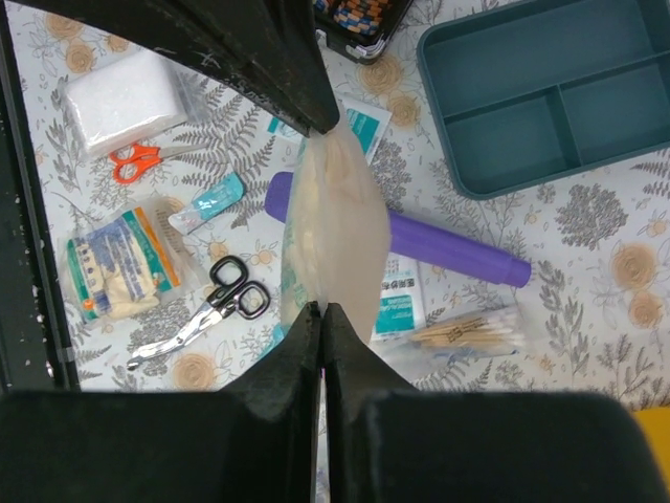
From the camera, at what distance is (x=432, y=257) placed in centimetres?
38.5

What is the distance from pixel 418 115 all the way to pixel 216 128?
18.7 cm

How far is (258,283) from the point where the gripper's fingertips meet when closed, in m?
0.27

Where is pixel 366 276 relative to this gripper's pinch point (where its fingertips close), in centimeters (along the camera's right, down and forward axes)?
(1.5, -1.1, 1.4)

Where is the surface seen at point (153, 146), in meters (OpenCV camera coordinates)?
(-0.171, -0.099, 0.421)

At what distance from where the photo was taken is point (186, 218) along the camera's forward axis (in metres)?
0.41

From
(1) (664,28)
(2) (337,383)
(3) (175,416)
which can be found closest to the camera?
(3) (175,416)

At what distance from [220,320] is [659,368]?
399 mm

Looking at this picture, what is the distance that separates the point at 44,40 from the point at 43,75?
0.03 meters

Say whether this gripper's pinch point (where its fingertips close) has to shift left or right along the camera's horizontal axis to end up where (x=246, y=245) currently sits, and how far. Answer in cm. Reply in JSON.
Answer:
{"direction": "left", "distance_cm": 7.8}

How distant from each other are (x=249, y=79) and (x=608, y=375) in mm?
421

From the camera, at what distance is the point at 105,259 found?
1.347 ft

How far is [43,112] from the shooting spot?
0.42 meters

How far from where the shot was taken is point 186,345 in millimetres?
416

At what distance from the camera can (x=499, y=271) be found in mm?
385

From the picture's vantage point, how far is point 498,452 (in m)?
0.03

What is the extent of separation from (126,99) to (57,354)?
0.25 meters

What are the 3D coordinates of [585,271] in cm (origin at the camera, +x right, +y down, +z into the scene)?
(22.6, 1.9, 41.1)

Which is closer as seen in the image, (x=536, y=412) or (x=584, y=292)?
(x=536, y=412)

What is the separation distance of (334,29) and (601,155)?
262mm

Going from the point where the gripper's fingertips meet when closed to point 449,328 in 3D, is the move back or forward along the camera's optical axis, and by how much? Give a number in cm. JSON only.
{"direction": "forward", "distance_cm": 24.9}

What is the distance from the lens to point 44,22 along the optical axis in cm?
42.6

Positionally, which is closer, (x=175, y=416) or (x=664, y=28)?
(x=175, y=416)

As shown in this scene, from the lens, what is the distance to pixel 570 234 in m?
0.41

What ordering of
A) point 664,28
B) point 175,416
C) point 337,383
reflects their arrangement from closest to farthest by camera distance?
point 175,416 < point 337,383 < point 664,28

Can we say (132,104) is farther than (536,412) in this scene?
Yes

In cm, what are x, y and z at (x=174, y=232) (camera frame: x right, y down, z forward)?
(-14.9, -1.8, 41.5)
